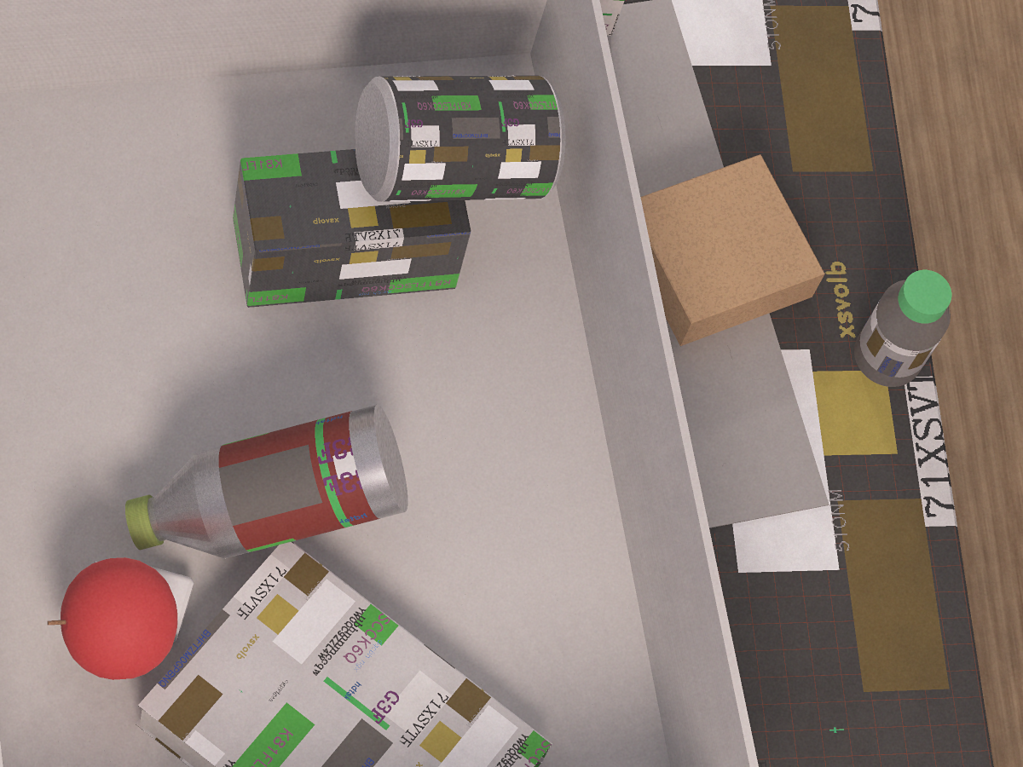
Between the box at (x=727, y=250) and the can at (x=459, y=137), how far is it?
Approximately 0.7 ft.

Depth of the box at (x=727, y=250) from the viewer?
Approximately 6.4 ft.

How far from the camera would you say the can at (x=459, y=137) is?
Approximately 6.0 ft.

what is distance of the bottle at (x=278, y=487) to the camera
Approximately 5.9 ft.

